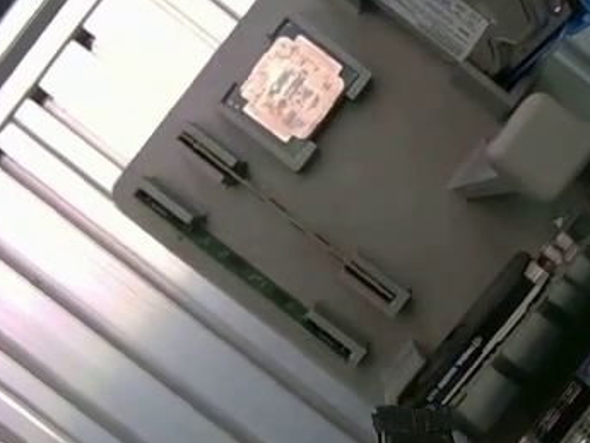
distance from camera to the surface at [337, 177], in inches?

I'd estimate 14.1 in.

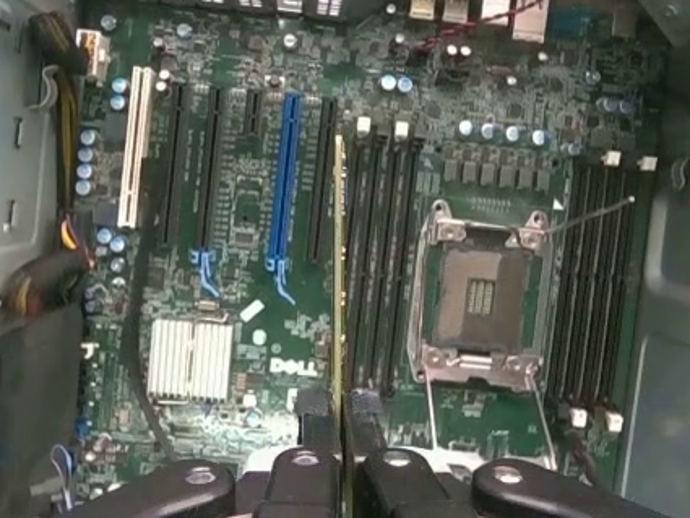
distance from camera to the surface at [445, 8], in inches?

I'd estimate 13.2 in.

